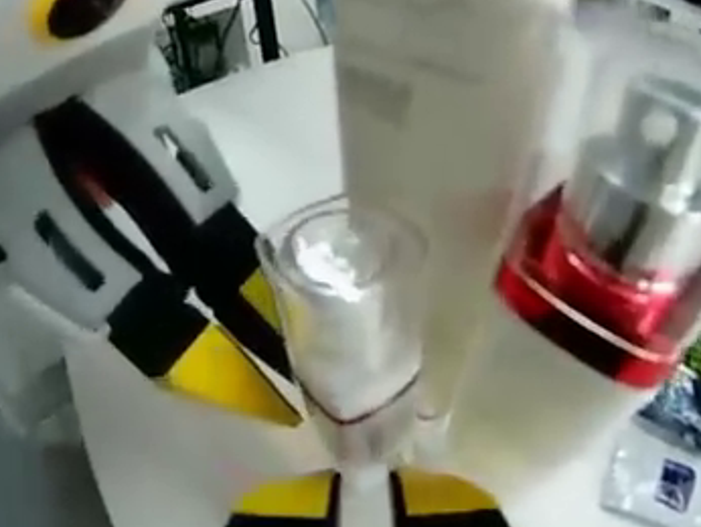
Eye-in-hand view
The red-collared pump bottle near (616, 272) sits 5.4 cm from the camera.
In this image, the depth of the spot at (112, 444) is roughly 17.2 cm.
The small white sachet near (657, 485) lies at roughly 13.0 cm from the camera.
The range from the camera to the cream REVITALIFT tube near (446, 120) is 7.0 cm.
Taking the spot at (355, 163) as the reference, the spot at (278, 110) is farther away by 31.4 cm.
